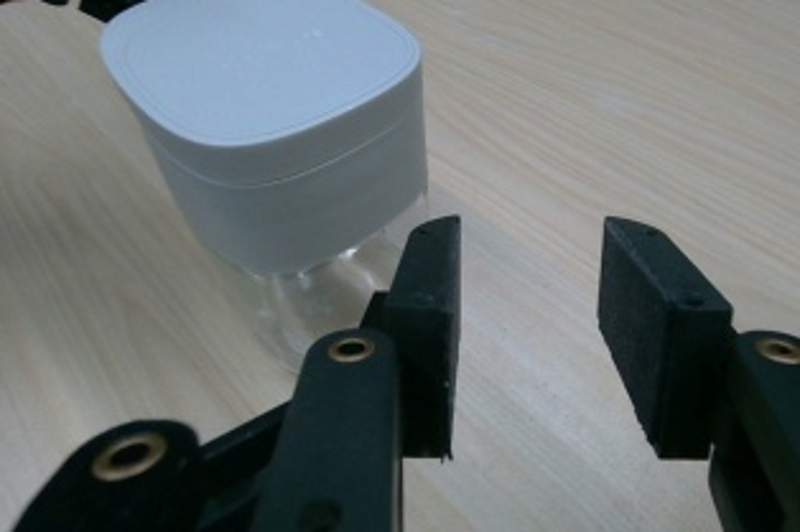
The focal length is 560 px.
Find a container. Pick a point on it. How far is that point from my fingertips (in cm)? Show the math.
Where the fingertips would meet: pixel (526, 258), depth ≈ 11.2 cm
Container: pixel (276, 123), depth ≈ 12.9 cm
Forward = object depth - fingertip depth = 12.9 - 11.2 = 1.7 cm
Right of the fingertips ≈ -5.7 cm
Down from the fingertips ≈ -3.1 cm
Distance = √(forward² + right² + down²) = √(1.7² + (-5.7)² + (-3.1)²) = 6.7 cm
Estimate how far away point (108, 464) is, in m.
0.058
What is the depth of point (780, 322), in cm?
23.8
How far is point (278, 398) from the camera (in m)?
0.204
